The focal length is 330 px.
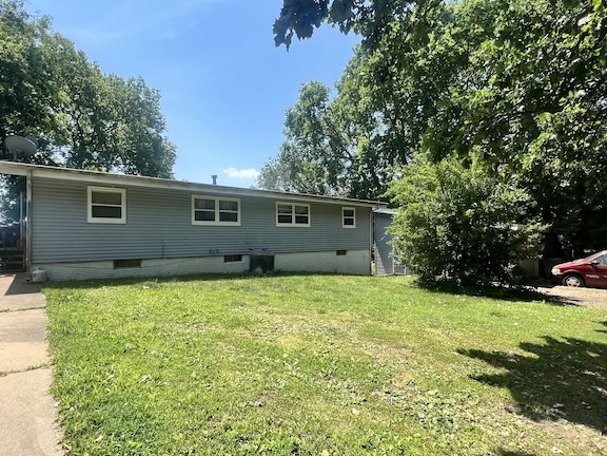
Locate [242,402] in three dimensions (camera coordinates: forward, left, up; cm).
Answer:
(279, 52, -151)

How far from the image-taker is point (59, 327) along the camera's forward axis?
4.42 m

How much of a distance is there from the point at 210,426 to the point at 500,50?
681 centimetres

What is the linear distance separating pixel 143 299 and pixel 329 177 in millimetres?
26674

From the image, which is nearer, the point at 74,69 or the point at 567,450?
the point at 567,450

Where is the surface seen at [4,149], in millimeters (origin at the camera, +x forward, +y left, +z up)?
(17248, 15824, 4142)

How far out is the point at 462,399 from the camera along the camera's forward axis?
10.7 ft

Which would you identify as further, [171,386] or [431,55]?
[431,55]

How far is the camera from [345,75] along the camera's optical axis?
1134 inches

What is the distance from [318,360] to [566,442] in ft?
7.60

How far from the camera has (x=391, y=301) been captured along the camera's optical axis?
7931mm

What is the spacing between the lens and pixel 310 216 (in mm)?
14436

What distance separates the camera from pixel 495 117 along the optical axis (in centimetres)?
472

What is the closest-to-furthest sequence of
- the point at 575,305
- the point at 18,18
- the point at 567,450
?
the point at 567,450
the point at 575,305
the point at 18,18

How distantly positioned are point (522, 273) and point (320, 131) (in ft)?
78.7

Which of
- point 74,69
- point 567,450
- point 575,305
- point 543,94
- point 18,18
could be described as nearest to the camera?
point 567,450

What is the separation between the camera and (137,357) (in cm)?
358

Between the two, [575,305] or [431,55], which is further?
[431,55]

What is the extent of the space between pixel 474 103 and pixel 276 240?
9318 mm

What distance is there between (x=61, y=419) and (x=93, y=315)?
10.1 ft

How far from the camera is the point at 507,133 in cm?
494

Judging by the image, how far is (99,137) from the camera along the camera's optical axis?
972 inches

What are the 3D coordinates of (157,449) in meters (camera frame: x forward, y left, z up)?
(2.15, 0.98, -1.48)
